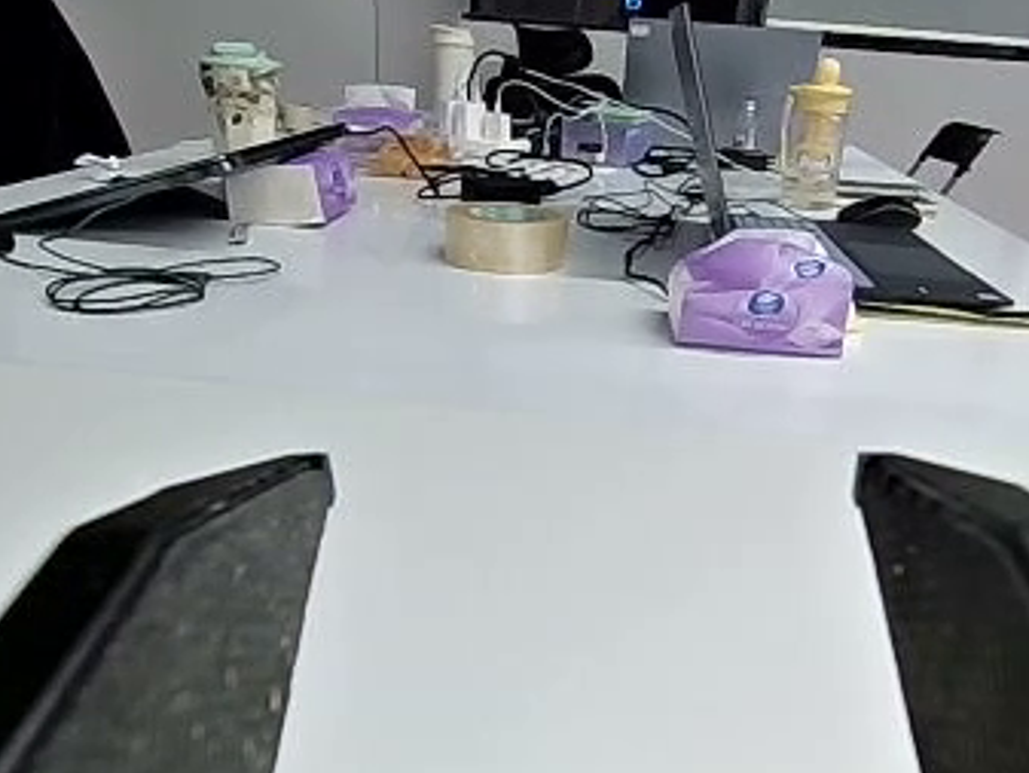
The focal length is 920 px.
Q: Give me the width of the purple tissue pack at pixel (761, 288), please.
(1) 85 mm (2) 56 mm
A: 1
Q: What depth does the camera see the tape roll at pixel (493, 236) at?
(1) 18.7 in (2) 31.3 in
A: 2
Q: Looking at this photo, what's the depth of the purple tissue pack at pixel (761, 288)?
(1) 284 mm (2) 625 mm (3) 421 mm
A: 2
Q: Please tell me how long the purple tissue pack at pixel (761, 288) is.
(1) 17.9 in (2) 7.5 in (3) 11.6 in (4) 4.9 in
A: 4
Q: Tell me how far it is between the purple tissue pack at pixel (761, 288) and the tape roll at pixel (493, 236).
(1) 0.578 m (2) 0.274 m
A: 2
